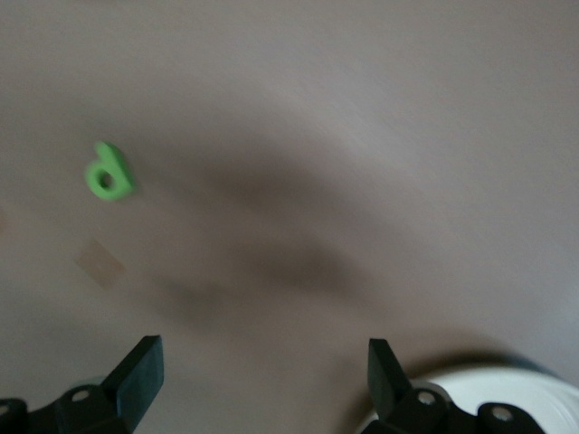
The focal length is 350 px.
Let me know the depth of point (411, 186). (in m) Tell me briefly.
Answer:
Somewhere near 0.219 m.
Estimate how far from the lens point (212, 296) is. (in m) Tell me briefly.
Answer:
I'd say 0.240 m.
Range to point (221, 117)? (in m) Tell me briefly.
Answer:
Roughly 0.213 m from the viewpoint.
Give the 3D distance separating point (479, 312) and point (48, 153). (in m) Tell me briefly.
Answer:
roughly 0.302 m
From this vantage point, how far off is point (120, 64)? (in m) Tell me briefly.
Answer:
Depth: 0.208 m.
How far does point (48, 153) lie from the point of view of this shot? (in m) Tell me briefly.
Answer:
It's about 0.222 m away.
how far between point (221, 117) and point (120, 64)
(in m) Tell me briefly.
Answer:
approx 0.067 m
